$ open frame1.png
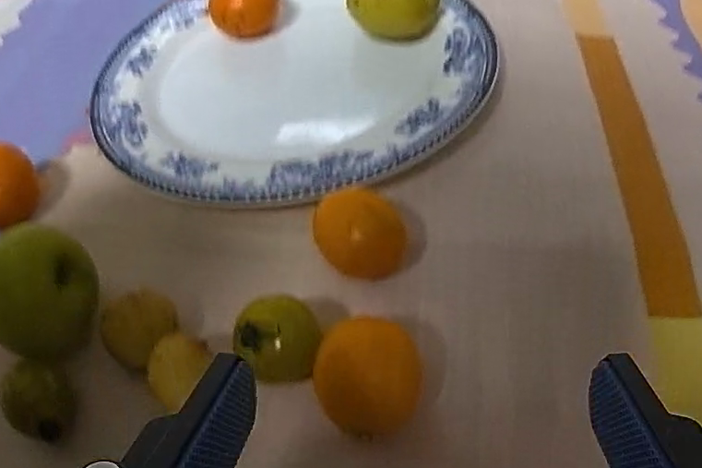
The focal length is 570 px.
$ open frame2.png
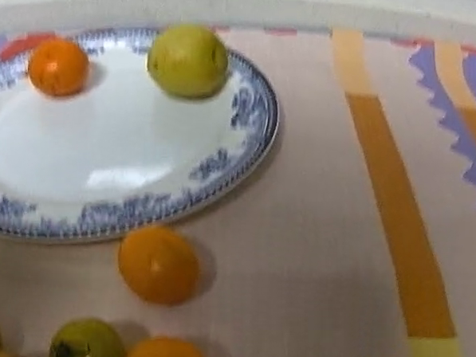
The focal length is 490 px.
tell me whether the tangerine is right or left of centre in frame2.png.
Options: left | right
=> left
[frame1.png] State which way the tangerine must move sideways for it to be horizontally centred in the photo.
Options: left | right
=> right
